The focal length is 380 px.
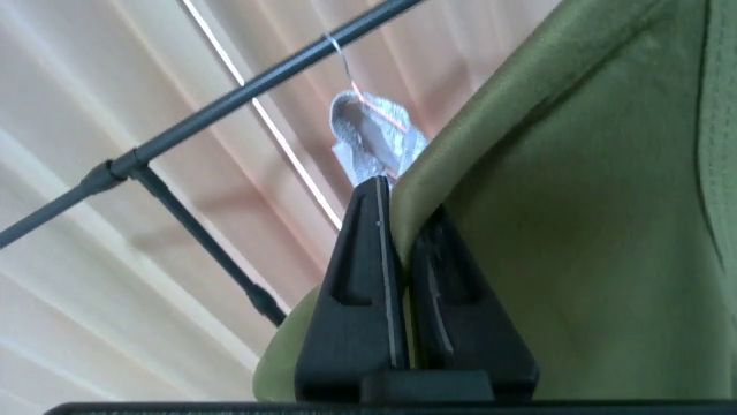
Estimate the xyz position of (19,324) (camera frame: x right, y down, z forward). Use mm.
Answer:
(-781, 260, 847)

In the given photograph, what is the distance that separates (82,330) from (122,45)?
2.249 ft

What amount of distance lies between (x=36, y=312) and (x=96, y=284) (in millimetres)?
159

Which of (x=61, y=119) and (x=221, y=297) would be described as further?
(x=221, y=297)

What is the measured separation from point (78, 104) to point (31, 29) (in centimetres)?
12.0

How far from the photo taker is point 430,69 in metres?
0.693

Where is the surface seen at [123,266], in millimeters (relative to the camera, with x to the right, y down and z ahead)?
(-525, 124, 821)

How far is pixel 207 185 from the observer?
753mm

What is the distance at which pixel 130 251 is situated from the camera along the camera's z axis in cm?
80.1

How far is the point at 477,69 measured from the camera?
0.704m

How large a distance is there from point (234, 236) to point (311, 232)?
0.168 meters

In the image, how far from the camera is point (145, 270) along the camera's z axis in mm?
832

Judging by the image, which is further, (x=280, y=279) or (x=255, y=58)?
(x=280, y=279)

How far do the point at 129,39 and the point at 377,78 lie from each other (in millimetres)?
420

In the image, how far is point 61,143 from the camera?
67.4 cm

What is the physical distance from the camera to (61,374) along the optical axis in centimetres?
94.3

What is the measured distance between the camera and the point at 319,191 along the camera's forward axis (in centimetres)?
76.9

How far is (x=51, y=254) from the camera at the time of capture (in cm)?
77.6

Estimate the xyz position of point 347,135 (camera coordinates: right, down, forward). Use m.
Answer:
(-0.021, -0.104, 0.519)

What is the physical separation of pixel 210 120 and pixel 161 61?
0.920 ft

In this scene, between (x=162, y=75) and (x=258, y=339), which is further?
(x=258, y=339)
